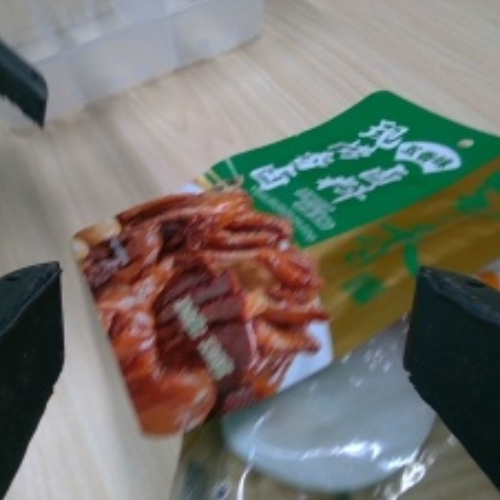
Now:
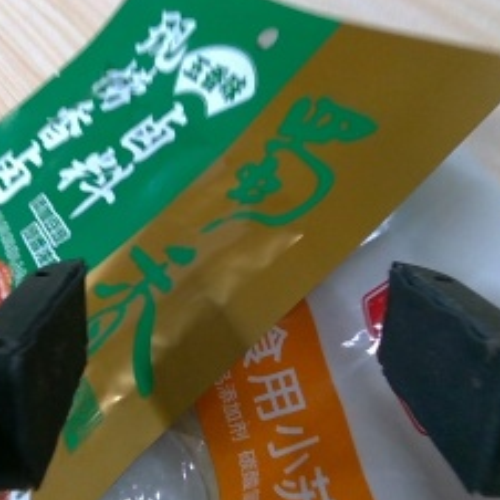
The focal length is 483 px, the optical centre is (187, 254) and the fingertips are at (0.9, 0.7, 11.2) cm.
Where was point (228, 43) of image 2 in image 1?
[435, 141]
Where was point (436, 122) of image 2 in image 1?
out of view
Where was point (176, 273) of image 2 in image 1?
[419, 236]
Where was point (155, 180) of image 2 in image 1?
[393, 195]
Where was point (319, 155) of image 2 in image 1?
out of view
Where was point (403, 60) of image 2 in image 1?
out of view
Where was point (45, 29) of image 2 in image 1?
[288, 109]
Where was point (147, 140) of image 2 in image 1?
[380, 177]
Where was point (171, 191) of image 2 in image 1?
[407, 201]
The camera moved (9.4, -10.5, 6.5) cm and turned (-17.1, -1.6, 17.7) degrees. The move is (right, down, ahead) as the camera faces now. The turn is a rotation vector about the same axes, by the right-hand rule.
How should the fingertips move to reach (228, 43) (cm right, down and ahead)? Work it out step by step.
Match in image 1: (435, 141)
Lens distortion: small
Without the rotation = (435, 141) rotated by (17.1, 1.6, -17.7) degrees = (414, -119)
Disparity in x = 414 - 228 = 186 px
Pixels from centre = 414 - 187 = 227 px
Depth = (focal length × move right - pixels from centre × move ahead) / disparity = (483 × 9.4 - 227 × 6.5) / 186 = (4540.2 - 1475.5) / 186 = 3064.7 / 186 = 16.5 cm
Right of the camera = (x - centre x) × depth / focal length = (228 - 187) × 16.5 / 483 = 1.4 cm
Down from the camera = (y - centre y) × depth / focal length = (43 - 254) × 16.5 / 483 = -7.2 cm
Offset = (right, down, depth) - fingertips = (1.4, -7.2, 16.5) - (0.9, 0.7, 11.2) = (0.5, -7.9, 5.3) cm
If I closed now, would that point be between the fingertips? no
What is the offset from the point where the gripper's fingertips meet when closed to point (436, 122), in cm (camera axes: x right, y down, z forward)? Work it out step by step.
Match in image 1: out of view, so can't triangulate
Depth by eye ≈ 10.7 cm
Right of the camera = (x - centre x) × depth / focal length = (436 - 187) × 10.7 / 483 = 5.5 cm
Down from the camera = (y - centre y) × depth / focal length = (122 - 254) × 10.7 / 483 = -2.9 cm
Offset = (right, down, depth) - fingertips = (5.5, -2.9, 10.7) - (0.9, 0.7, 11.2) = (4.6, -3.6, -0.5) cm
If I closed now, would that point be between the fingertips? no
